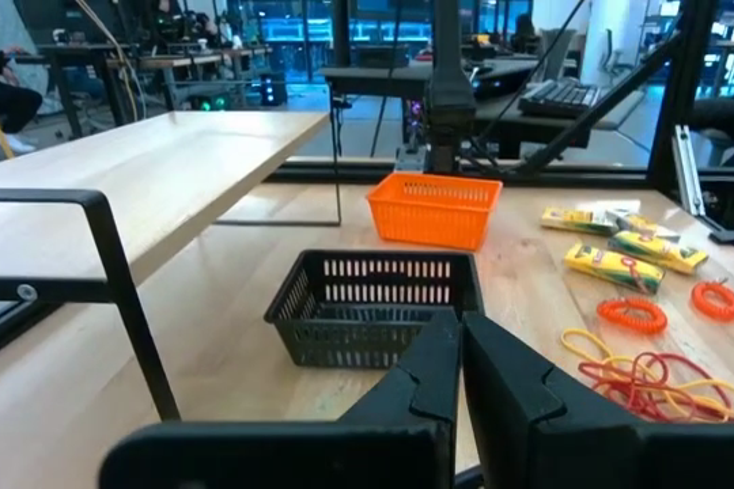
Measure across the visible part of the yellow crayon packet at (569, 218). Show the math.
Actual span ≈ 9.4 cm
Edge pixels: (542, 215), (616, 225)
Span in pixels = √((616 - 542)² + (225 - 215)²) = 75 px
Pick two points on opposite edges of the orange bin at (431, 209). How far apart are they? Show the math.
Actual span ≈ 14.4 cm
Edge pixels: (369, 205), (488, 215)
Span in pixels = √((488 - 369)² + (215 - 205)²) = 119 px
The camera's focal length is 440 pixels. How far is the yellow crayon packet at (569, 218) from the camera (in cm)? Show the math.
Distance from the camera = focal length · actual span / span in pixels = 440 · 9.4 / 75 = 55.1 cm
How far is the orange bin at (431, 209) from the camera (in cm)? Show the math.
Distance from the camera = focal length · actual span / span in pixels = 440 · 14.4 / 119 = 53.2 cm
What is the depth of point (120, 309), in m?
0.181
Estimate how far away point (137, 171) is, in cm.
31.1
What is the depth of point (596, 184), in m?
0.753
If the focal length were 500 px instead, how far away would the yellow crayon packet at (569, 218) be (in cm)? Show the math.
Distance from the camera = focal length · actual span / span in pixels = 500 · 9.4 / 75 = 62.7 cm
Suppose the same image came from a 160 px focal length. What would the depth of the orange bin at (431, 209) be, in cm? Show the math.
Distance from the camera = focal length · actual span / span in pixels = 160 · 14.4 / 119 = 19.4 cm
